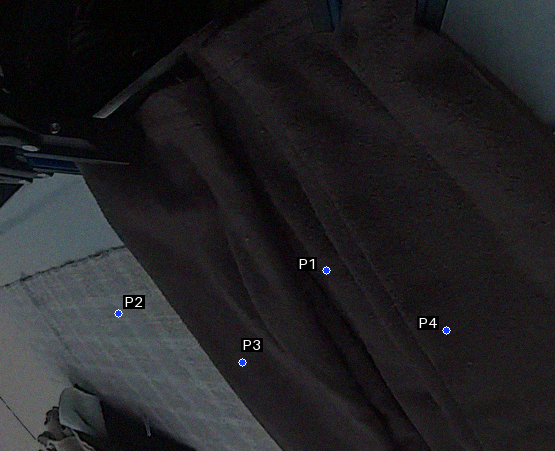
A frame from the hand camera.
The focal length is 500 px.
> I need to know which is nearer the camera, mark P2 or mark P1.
Mark P1 is closer.
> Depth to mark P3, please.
Looks like 9.4 inches.
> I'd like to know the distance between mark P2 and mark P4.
Best guess: 11.1 inches.
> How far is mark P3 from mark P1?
They're about 3.2 inches apart.
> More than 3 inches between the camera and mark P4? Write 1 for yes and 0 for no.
1
